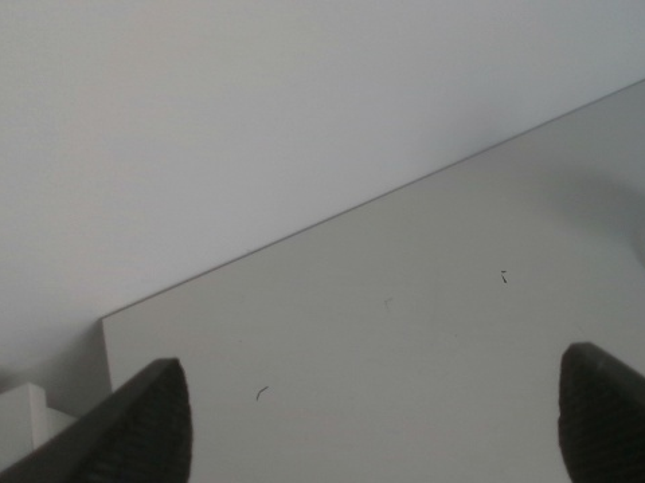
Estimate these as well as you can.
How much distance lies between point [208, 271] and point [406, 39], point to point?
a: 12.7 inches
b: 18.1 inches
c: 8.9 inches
a
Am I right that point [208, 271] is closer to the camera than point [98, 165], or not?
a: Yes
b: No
b
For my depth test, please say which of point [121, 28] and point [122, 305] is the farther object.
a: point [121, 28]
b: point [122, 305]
b
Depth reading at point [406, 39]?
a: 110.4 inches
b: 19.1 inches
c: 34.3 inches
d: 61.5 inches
b
